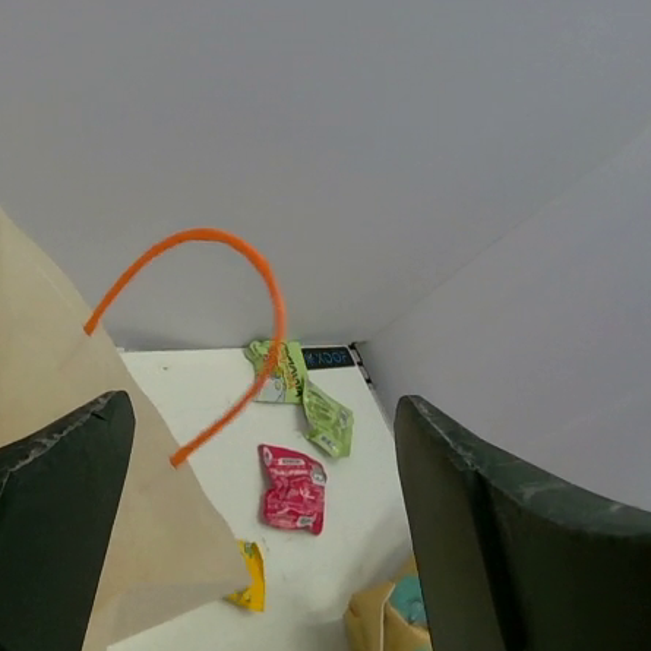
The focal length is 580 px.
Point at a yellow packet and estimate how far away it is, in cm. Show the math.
Location: (255, 600)
Edge pixels: (243, 607), (256, 544)
Size in the image = √((256 − 243)² + (607 − 544)²) = 64 px
True size ≈ 5.9 cm
Depth = focal length × true size ÷ size in the image = 580 × 5.9 ÷ 64 = 53.5 cm
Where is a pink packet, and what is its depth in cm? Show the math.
Location: (294, 501)
Edge pixels: (289, 529), (293, 451)
Size in the image = √((293 − 289)² + (529 − 451)²) = 78 px
True size ≈ 8.9 cm
Depth = focal length × true size ÷ size in the image = 580 × 8.9 ÷ 78 = 66.2 cm
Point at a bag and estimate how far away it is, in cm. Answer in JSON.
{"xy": [5, 351], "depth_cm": 27.2}
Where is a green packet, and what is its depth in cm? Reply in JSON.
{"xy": [329, 417], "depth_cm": 72.0}
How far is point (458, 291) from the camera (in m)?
0.787
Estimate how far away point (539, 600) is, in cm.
6.6
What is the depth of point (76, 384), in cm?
26.8
